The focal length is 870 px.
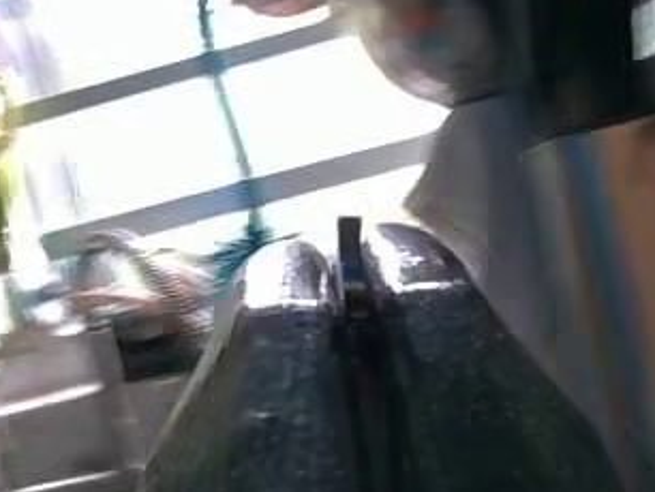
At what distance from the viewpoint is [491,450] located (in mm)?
62

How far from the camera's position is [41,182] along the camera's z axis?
0.701 m

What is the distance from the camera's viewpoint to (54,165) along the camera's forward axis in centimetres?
68.4

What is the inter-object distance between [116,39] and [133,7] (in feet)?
0.096

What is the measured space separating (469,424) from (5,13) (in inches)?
27.76

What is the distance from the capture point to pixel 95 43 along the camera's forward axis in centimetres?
69.9

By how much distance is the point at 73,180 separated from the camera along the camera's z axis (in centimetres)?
69.3

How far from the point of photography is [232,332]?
73 mm

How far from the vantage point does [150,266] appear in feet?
1.958

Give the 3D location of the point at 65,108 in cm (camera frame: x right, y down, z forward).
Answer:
(-21.3, -11.2, 69.6)

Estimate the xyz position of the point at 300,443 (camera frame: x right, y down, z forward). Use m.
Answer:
(-0.002, 0.014, 0.061)

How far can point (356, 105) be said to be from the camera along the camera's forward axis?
0.693m

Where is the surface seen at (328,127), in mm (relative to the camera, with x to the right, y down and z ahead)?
(0, -95, 694)

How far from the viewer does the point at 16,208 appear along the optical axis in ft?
2.293

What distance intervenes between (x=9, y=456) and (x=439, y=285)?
1.789ft

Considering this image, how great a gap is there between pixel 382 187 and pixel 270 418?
2.097ft

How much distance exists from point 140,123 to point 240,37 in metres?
0.108

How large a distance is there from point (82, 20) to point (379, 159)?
267 millimetres
